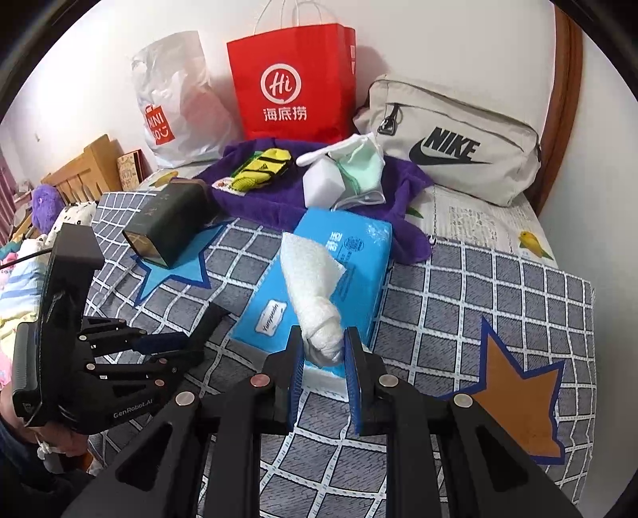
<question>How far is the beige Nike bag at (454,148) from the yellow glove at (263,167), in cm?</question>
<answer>Around 31.9 cm, point to point.</answer>
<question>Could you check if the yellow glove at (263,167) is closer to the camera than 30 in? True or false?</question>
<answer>true</answer>
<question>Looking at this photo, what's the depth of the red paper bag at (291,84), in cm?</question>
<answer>Approximately 35.2 cm.</answer>
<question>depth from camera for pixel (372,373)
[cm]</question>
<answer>The depth is 8.4 cm.</answer>
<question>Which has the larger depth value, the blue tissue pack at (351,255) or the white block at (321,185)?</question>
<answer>The white block is farther.</answer>
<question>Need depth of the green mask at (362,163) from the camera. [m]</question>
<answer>I'd say 0.311 m.</answer>
